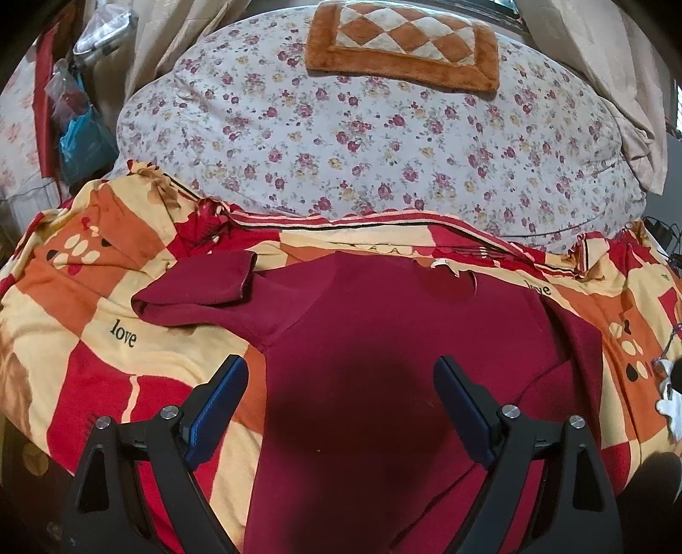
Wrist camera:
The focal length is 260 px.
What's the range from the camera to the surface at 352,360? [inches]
~9.2 in.

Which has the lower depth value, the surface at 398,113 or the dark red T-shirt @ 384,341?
The dark red T-shirt @ 384,341.

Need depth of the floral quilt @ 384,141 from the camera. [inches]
~16.7 in.

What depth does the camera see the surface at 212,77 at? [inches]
~15.5 in.

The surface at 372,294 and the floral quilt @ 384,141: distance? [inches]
~11.8 in.

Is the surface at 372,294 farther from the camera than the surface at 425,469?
Yep.

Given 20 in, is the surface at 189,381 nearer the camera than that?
Yep.

